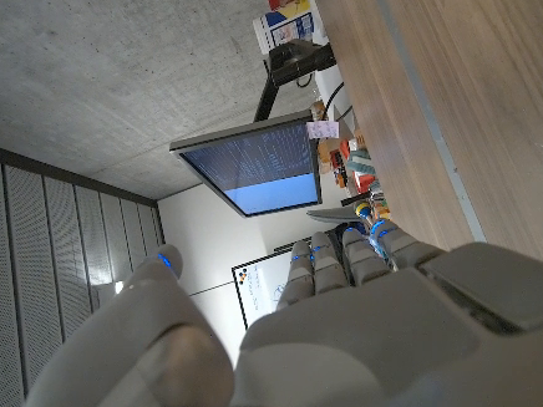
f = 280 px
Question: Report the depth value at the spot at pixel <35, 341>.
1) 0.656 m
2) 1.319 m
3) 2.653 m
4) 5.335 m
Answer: 2

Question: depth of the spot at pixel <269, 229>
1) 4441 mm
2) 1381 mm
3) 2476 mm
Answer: 3

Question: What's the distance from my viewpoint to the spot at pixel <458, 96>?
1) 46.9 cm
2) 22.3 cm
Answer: 2

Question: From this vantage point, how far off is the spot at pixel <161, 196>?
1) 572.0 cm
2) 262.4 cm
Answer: 2

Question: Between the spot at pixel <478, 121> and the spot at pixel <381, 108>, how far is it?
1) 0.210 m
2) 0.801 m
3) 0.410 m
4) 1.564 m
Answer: 1

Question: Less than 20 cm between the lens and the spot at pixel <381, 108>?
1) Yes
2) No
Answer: 2

